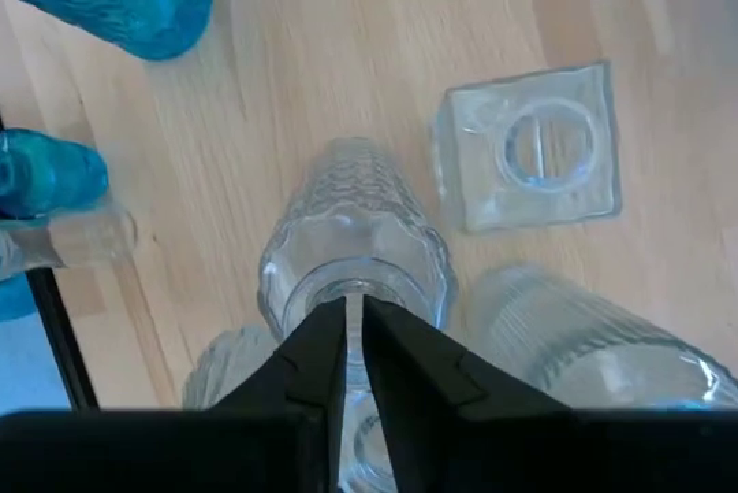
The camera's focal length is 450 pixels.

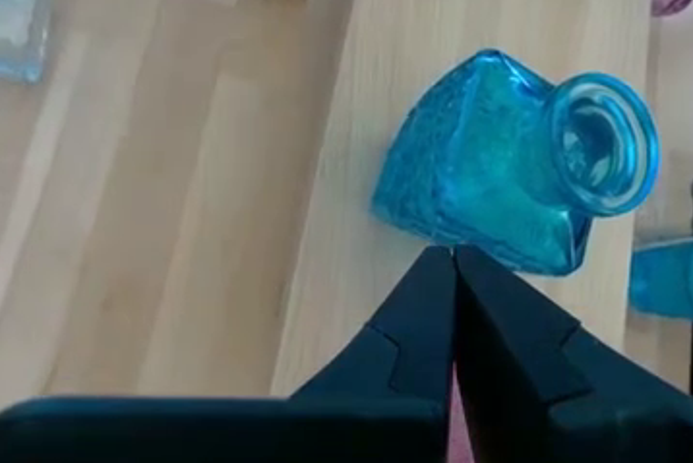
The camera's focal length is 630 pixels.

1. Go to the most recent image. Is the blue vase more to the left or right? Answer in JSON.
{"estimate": "right"}
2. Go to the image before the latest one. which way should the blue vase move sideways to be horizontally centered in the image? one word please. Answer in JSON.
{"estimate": "right"}
